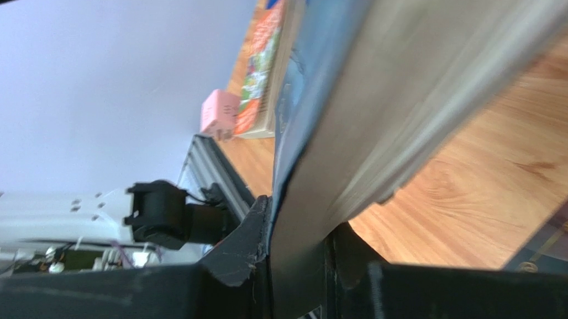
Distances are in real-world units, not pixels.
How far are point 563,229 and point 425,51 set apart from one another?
6.79 inches

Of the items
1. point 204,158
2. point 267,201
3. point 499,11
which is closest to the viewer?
point 499,11

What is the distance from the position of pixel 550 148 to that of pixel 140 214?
18.18 inches

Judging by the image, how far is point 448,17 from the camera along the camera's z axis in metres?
0.084

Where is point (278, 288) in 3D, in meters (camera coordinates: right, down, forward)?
(-0.002, 0.039, 0.108)

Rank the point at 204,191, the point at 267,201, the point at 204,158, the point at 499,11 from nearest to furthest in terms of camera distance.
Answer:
the point at 499,11 < the point at 267,201 < the point at 204,191 < the point at 204,158

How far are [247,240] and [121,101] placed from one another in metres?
0.734

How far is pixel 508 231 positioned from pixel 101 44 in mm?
725

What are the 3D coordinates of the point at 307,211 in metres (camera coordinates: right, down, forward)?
(0.007, 0.015, 0.103)

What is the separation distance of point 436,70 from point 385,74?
0.042ft

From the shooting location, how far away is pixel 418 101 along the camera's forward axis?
9.3cm

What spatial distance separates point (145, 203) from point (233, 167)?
0.171 m

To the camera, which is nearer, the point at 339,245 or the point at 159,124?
the point at 339,245

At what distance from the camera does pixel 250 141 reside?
591mm

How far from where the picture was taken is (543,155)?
0.714ft

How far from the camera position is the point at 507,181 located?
233 millimetres

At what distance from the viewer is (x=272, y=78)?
49.8 centimetres

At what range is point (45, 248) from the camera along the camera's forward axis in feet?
1.570

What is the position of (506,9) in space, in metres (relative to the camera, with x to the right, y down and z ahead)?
(0.052, -0.035, 0.081)

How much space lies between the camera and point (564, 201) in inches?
8.00

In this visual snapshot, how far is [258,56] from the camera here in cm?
55.4

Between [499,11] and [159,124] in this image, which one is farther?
[159,124]

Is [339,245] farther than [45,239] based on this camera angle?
No
